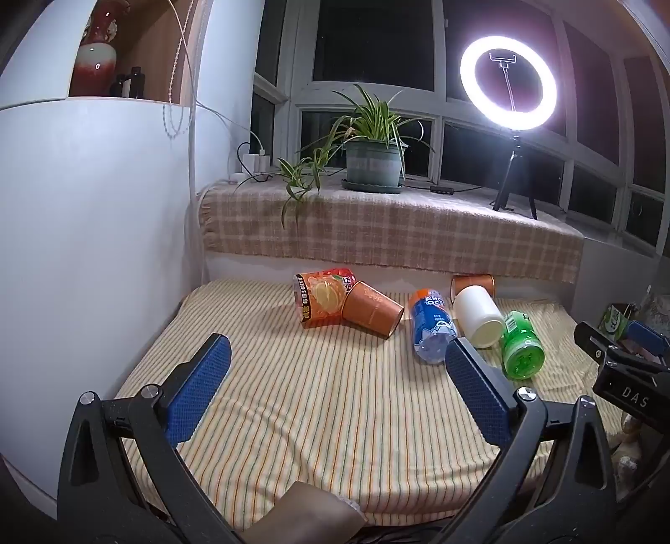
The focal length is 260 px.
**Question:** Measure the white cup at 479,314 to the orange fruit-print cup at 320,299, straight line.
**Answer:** Estimated: 253 millimetres.

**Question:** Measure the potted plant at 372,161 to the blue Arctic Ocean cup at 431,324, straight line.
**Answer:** Estimated: 367 millimetres.

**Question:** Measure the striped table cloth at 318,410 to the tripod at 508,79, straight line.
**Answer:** Estimated: 777 millimetres.

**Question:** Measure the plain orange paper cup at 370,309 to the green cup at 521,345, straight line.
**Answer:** Estimated: 238 millimetres.

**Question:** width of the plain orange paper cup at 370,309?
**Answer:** The plain orange paper cup at 370,309: about 60 millimetres.

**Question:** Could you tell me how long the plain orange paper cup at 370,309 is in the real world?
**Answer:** Looks like 90 millimetres.

